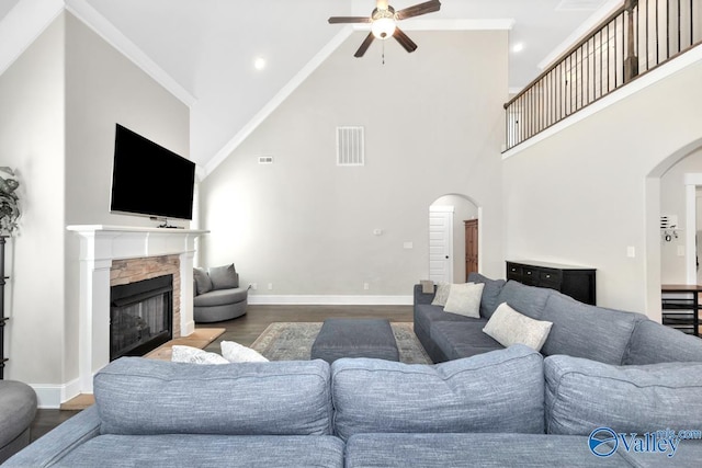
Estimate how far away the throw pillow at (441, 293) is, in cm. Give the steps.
Endpoints: (444, 283), (437, 305)
Actual size: about 27.5 cm
Size in the image = sqrt((444 - 437)^2 + (305 - 283)^2) = 23 px
Focal length: about 330 px
Depth = focal length * actual size / size in the image = 330 * 27.5 / 23 = 394.6 cm
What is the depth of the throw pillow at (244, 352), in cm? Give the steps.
Endpoints: (220, 344), (269, 361)
Actual size: about 23.6 cm
Size in the image = sqrt((269 - 220)^2 + (361 - 344)^2) = 52 px
Depth = focal length * actual size / size in the image = 330 * 23.6 / 52 = 149.8 cm
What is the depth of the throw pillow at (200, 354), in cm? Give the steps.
Endpoints: (171, 357), (229, 361)
Actual size: about 25.4 cm
Size in the image = sqrt((229 - 171)^2 + (361 - 357)^2) = 58 px
Depth = focal length * actual size / size in the image = 330 * 25.4 / 58 = 144.5 cm
